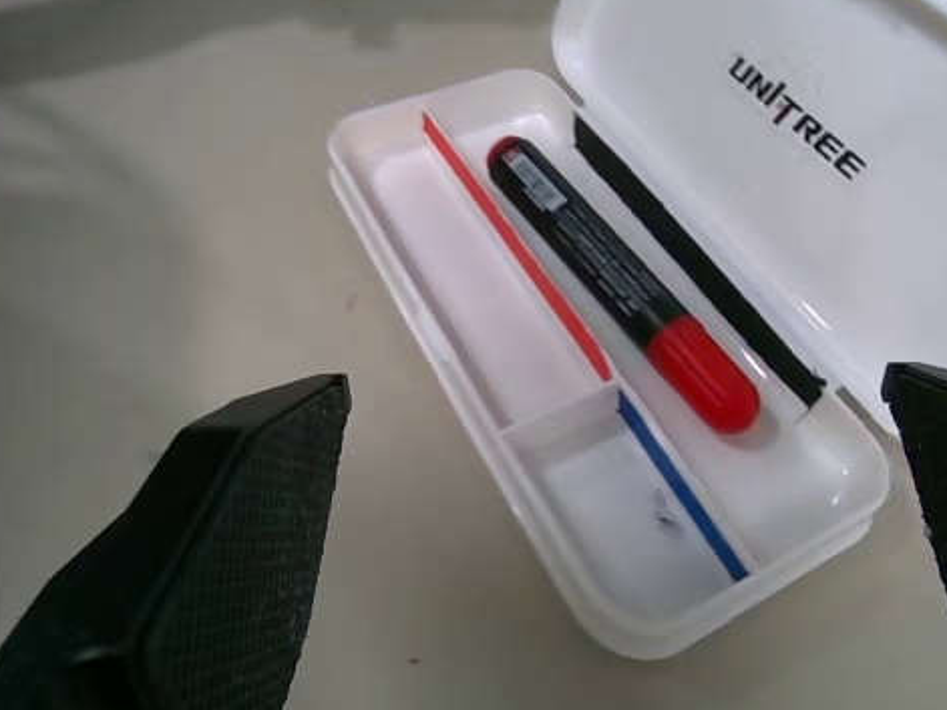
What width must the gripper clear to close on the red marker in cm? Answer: 1.6 cm
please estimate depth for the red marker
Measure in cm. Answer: 21.1 cm
